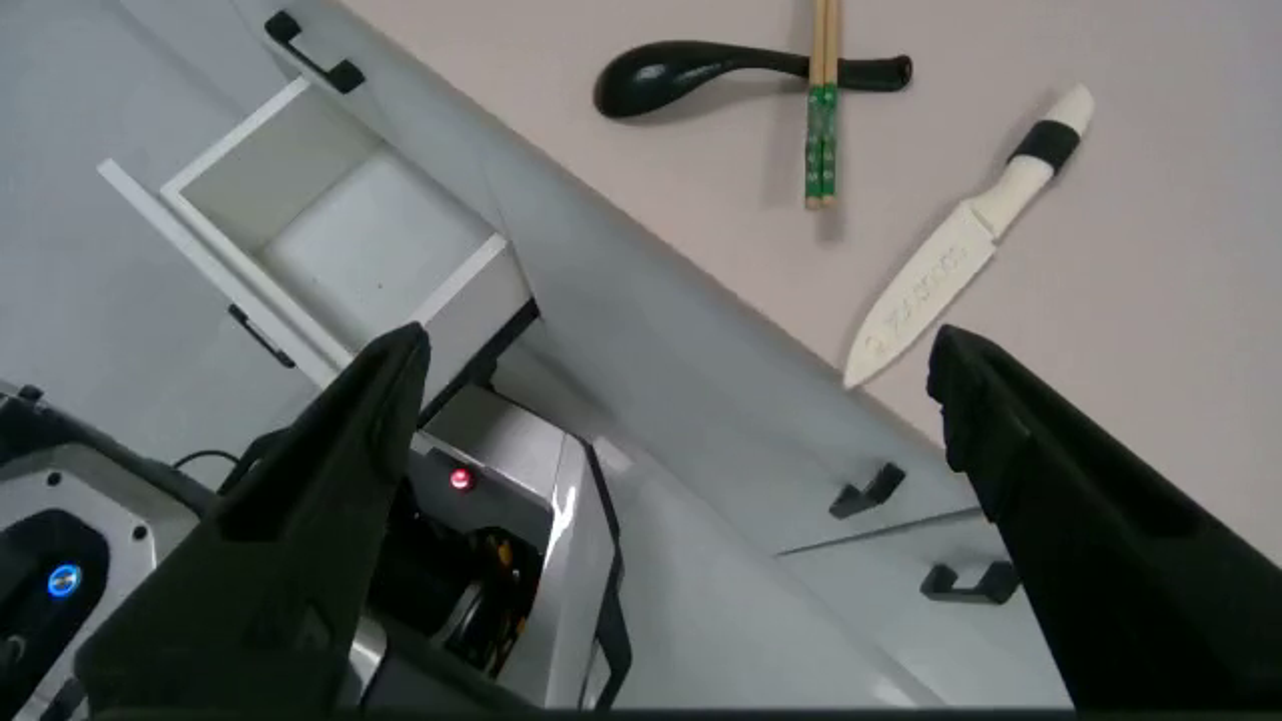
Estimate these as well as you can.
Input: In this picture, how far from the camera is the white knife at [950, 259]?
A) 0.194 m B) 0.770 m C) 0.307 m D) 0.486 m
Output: C)
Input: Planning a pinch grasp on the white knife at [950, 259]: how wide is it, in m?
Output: 0.026 m
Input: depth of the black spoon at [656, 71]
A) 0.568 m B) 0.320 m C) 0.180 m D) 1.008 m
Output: B)
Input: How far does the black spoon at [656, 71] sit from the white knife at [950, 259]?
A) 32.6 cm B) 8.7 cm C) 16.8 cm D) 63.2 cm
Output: C)
